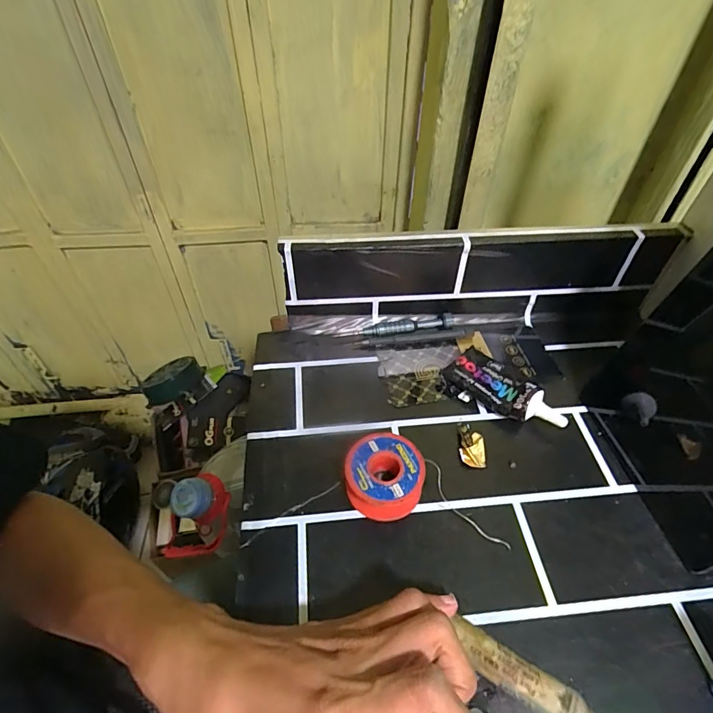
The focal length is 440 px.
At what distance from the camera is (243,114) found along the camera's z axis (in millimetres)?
829

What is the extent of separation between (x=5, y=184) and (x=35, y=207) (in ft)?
0.187

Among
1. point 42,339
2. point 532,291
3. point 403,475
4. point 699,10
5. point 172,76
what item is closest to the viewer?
point 403,475

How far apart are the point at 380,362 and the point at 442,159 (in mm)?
503

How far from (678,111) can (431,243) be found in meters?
0.666

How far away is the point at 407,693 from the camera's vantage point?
0.566 feet

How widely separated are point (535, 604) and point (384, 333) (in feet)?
0.780

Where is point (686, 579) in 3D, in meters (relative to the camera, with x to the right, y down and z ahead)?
(0.208, 0.141, 0.276)

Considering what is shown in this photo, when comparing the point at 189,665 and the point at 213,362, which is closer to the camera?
the point at 189,665

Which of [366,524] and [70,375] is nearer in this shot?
[366,524]

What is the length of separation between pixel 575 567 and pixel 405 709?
16.3cm

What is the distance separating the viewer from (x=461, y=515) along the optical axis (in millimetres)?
301

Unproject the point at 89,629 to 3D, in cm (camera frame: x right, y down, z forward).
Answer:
(-14.6, 15.0, 23.9)

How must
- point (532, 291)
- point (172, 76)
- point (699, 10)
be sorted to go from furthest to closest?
1. point (172, 76)
2. point (699, 10)
3. point (532, 291)

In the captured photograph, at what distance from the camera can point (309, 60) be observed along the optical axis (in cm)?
81.4

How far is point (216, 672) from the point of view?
0.648 ft

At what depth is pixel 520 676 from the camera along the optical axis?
220mm

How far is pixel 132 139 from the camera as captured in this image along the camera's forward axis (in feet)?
2.600

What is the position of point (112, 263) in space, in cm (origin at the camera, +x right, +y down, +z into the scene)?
(-54.7, -20.8, 97.8)

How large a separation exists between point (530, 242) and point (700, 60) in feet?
1.928

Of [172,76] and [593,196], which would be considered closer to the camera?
[172,76]

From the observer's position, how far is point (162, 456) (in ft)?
3.745

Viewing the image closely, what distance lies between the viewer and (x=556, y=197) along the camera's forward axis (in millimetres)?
819
